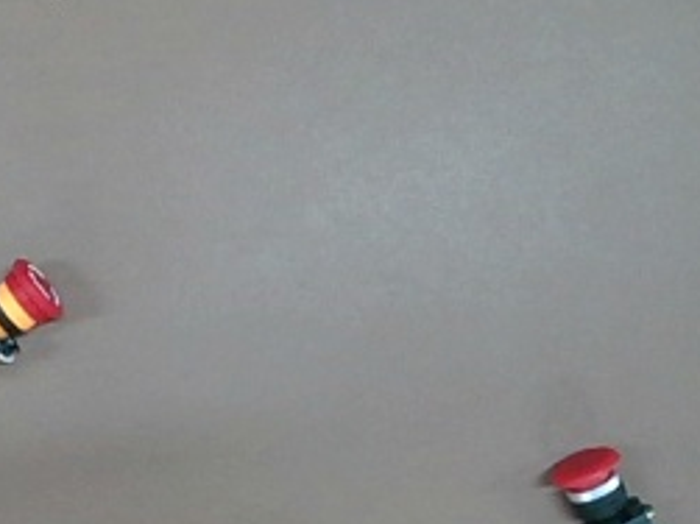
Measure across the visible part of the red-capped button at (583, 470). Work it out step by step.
True size ≈ 3.6 cm
Edges: (556, 485), (618, 453)
Apparent size = √((618 - 556)² + (485 - 453)²) = 70 px
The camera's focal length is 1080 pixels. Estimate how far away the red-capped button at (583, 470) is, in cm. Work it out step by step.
Depth = focal length · true size / apparent size = 1080 · 3.6 / 70 = 55.5 cm
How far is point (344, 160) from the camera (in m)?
0.585
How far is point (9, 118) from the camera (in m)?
0.590
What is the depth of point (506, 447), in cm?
60.0
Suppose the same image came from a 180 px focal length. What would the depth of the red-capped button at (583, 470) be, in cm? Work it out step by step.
Depth = focal length · true size / apparent size = 180 · 3.6 / 70 = 9.3 cm
